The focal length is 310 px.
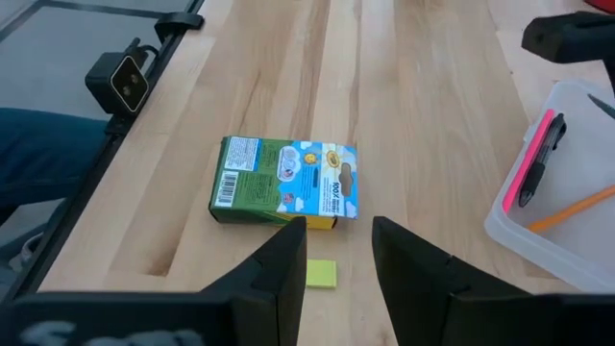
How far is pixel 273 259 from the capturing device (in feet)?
0.239

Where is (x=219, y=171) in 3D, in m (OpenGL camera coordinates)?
(-0.073, 0.003, -0.256)

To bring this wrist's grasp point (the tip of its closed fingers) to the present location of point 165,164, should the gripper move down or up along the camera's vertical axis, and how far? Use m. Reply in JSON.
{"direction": "up", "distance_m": 0.028}

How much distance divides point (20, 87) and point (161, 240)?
1827 mm

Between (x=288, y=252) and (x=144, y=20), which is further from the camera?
(x=144, y=20)

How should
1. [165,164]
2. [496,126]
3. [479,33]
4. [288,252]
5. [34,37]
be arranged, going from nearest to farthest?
[288,252], [165,164], [496,126], [479,33], [34,37]

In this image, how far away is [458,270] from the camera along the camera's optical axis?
0.067 meters

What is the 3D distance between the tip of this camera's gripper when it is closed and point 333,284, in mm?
141

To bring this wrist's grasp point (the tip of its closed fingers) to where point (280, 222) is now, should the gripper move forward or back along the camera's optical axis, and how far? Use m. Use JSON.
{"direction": "forward", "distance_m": 0.145}

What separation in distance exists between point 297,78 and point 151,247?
23.6 cm

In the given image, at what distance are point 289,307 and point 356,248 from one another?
192mm

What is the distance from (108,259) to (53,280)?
39 mm

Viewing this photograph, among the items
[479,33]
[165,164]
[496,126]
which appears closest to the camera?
[165,164]

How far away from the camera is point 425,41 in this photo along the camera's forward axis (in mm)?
412

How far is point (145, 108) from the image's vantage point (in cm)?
33.3

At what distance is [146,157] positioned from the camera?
0.976 ft

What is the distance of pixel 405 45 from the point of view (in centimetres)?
40.6

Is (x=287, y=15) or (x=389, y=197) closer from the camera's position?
(x=389, y=197)

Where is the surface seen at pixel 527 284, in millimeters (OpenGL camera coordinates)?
(171, -85, -242)

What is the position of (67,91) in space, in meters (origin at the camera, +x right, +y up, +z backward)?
(-1.154, 0.400, -1.476)

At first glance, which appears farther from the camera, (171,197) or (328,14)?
(328,14)

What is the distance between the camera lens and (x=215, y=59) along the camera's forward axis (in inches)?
14.96

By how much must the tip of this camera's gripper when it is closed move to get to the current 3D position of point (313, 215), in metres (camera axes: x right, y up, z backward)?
(-0.007, -0.013, -0.133)

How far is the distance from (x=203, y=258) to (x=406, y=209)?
17.7 centimetres

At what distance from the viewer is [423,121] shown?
0.333 meters

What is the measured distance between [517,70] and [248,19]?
357 mm

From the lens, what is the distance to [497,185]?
0.957 ft
